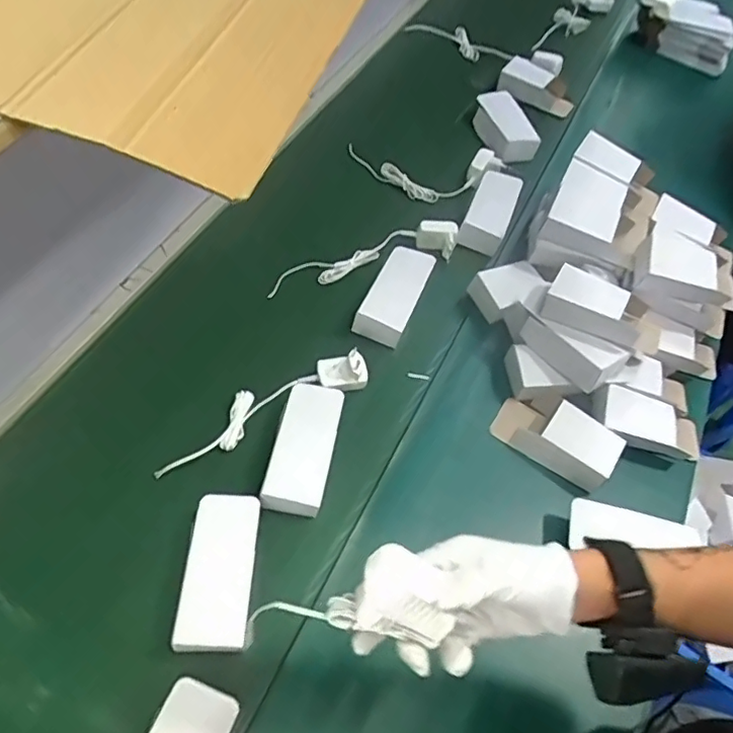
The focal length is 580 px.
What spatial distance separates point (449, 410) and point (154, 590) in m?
0.40

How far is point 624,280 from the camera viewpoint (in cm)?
82.0

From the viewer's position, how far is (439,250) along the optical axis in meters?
0.88

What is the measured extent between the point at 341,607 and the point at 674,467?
0.55 metres

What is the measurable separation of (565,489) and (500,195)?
0.48 m

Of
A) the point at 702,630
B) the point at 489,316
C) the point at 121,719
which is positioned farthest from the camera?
the point at 489,316

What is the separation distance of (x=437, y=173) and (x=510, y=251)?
0.41 metres

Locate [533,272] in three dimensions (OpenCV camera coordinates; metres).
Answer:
(0.234, -0.132, 0.821)

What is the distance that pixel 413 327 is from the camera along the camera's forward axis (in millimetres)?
789

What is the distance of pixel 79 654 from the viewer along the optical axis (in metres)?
0.55

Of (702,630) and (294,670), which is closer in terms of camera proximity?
(702,630)

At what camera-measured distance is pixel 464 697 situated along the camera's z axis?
0.58 m

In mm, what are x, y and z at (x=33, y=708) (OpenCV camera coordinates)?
(-303, 311, 532)

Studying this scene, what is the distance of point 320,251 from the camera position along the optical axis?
983 mm

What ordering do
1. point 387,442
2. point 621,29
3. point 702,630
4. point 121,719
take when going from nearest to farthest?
point 702,630
point 121,719
point 387,442
point 621,29

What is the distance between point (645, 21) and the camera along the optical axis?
130.9 centimetres

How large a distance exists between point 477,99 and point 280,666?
0.96 m

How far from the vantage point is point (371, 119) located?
4.225ft

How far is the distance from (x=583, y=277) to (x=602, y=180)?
194 mm

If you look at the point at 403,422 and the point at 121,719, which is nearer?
the point at 121,719

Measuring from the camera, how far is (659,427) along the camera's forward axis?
759mm

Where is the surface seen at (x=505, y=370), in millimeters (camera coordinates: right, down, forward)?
(186, 5, 781)

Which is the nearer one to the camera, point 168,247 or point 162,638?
point 162,638
